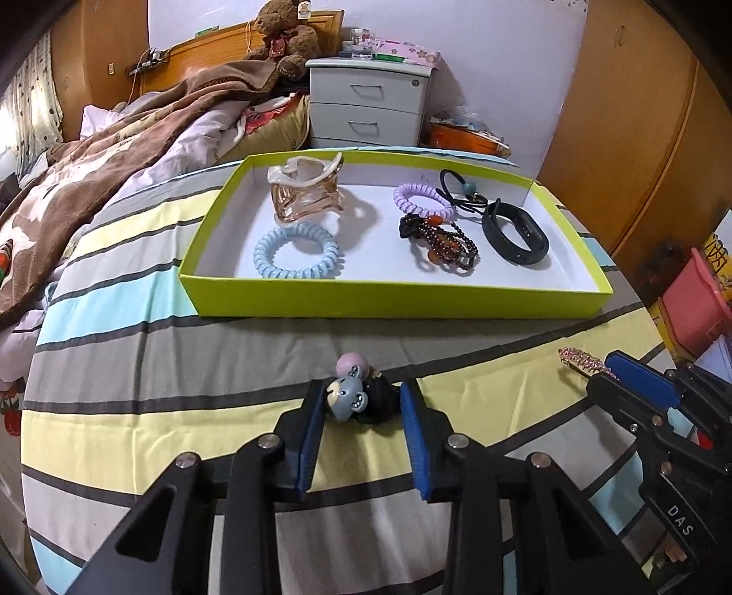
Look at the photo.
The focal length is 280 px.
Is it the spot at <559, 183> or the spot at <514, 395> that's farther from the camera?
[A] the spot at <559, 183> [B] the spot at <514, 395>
A
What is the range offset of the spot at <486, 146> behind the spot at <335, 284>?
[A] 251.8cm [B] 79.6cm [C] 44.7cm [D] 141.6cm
B
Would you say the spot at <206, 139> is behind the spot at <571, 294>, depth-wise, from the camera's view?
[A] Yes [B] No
A
